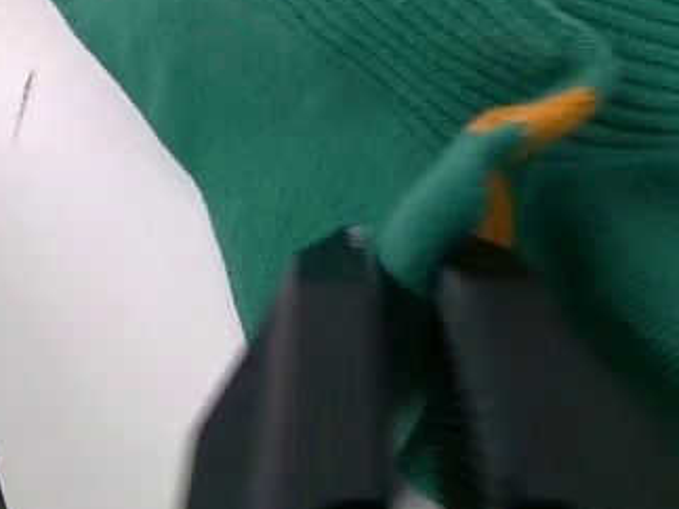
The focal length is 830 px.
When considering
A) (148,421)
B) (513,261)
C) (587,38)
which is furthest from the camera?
(148,421)

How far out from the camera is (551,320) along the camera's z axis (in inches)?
3.00

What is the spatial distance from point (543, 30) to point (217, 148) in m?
0.065

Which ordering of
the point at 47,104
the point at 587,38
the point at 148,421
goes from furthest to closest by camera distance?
the point at 47,104 → the point at 148,421 → the point at 587,38

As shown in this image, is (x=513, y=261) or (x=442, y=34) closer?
(x=513, y=261)

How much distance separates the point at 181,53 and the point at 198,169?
0.075ft

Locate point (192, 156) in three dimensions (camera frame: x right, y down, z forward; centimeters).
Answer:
(-2.9, -1.9, 16.0)

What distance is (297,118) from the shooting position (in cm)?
14.0

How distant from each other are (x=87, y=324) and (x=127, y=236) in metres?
0.019

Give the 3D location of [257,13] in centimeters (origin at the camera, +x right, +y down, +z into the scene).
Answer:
(-1.5, -4.3, 14.2)

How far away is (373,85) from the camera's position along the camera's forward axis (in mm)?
131

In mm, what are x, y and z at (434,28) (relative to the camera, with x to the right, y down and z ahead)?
(15, -35, 126)

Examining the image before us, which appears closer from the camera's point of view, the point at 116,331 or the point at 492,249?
the point at 492,249

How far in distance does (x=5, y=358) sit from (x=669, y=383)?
0.433 ft

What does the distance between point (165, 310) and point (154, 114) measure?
4.2 centimetres

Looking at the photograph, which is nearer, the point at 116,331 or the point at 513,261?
the point at 513,261

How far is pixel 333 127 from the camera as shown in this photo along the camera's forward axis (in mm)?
135

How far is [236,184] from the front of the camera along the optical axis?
0.150 m

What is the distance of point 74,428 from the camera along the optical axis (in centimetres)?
15.7

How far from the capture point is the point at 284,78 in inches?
5.53

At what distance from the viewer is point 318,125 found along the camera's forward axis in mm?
137

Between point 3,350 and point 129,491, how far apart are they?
52 millimetres

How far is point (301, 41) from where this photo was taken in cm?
13.7
